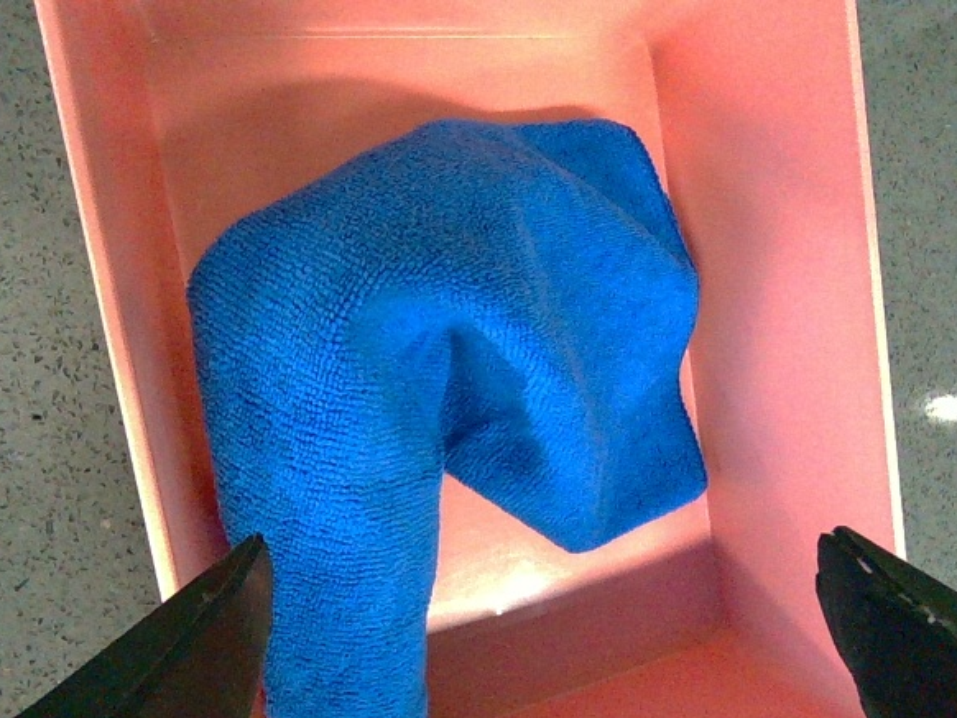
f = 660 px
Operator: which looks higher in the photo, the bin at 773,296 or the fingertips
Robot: The bin at 773,296.
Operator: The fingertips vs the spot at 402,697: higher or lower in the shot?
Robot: Higher.
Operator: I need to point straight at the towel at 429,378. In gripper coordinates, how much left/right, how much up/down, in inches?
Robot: 0.9 inches left, then 0.9 inches down.
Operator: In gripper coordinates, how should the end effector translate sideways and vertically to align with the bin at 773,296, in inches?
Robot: 4.2 inches right, then 0.8 inches down.
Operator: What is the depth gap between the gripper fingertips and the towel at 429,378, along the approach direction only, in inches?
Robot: 3.9 inches.
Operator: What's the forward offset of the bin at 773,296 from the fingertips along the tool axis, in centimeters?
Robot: 16.3 centimeters.
